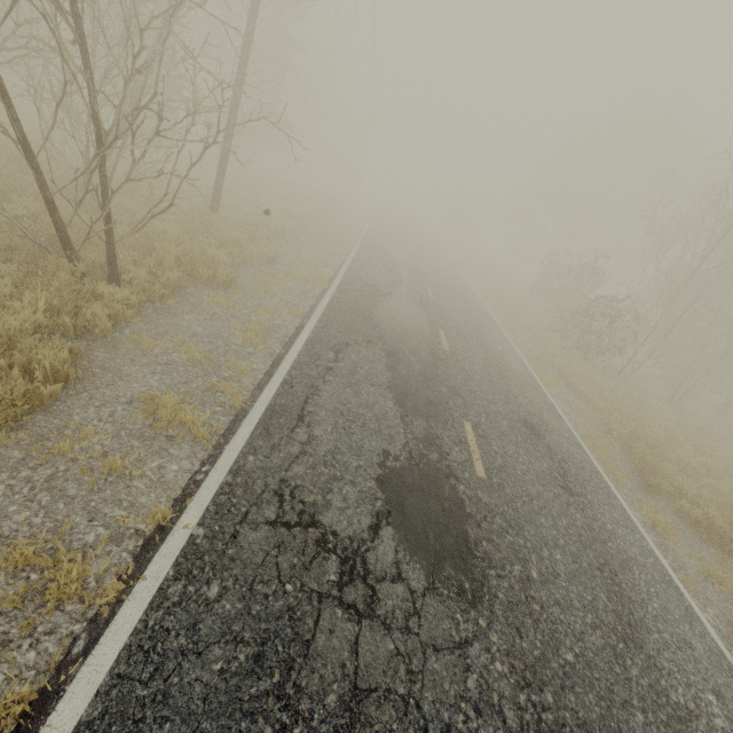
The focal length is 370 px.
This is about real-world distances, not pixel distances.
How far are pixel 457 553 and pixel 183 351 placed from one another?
4.98 meters

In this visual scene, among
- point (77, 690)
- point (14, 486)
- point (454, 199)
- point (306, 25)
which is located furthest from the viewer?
point (454, 199)

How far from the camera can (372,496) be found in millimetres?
4633

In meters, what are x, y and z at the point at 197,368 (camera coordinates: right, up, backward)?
(-2.63, -0.03, -5.70)

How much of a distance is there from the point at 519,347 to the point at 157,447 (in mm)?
14051

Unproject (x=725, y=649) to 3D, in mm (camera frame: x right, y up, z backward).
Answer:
(5013, -3958, -5117)

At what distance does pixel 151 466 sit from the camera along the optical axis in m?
3.99

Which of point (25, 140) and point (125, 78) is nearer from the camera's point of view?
point (25, 140)

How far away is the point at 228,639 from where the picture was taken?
284cm

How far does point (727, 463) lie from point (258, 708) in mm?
16842

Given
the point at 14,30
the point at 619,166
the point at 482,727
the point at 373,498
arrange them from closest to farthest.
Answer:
the point at 482,727
the point at 373,498
the point at 14,30
the point at 619,166

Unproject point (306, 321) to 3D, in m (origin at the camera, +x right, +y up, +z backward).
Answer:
(-1.38, 1.04, -8.44)

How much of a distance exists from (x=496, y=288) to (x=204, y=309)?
2178 centimetres

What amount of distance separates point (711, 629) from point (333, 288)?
10.4 metres

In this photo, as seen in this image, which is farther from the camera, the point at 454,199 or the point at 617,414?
the point at 454,199

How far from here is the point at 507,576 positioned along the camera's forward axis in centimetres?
441

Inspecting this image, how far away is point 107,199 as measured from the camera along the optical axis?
227 inches

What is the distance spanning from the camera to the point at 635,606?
4961 millimetres

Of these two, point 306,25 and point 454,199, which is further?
point 454,199

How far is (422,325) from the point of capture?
36.9 feet

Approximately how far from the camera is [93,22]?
7883mm
